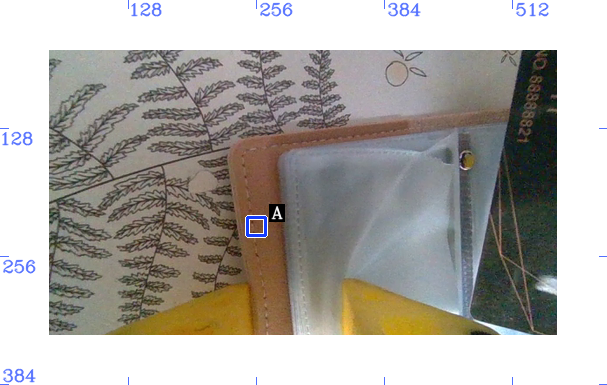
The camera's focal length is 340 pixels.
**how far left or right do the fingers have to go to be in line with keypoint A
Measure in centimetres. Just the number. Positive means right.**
-1.1

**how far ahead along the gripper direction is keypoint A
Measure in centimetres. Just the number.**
0.6

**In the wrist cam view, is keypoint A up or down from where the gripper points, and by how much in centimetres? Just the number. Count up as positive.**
2.0

